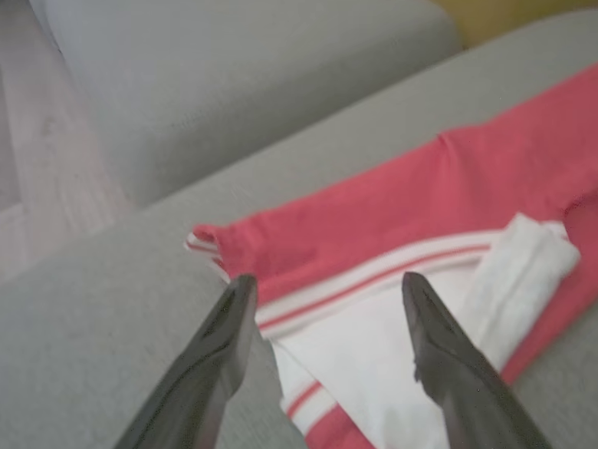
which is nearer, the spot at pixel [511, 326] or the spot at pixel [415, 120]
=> the spot at pixel [511, 326]
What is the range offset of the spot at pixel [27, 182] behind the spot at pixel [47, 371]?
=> 82.6 centimeters
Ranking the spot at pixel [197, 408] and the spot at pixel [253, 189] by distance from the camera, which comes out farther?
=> the spot at pixel [253, 189]
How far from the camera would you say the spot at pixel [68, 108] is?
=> 129.4 centimeters
